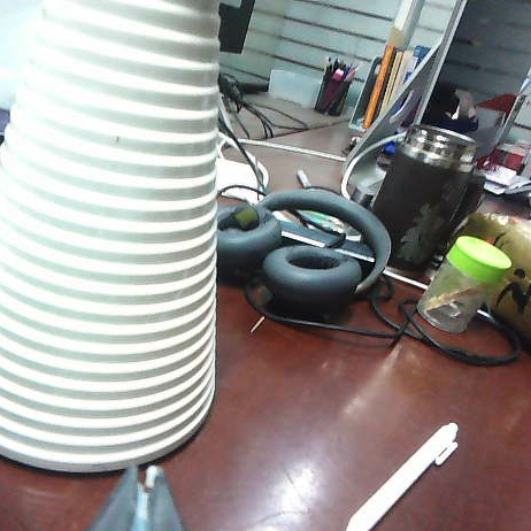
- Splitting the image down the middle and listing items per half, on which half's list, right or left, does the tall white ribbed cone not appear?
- Right
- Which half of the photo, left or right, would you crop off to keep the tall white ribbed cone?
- Right
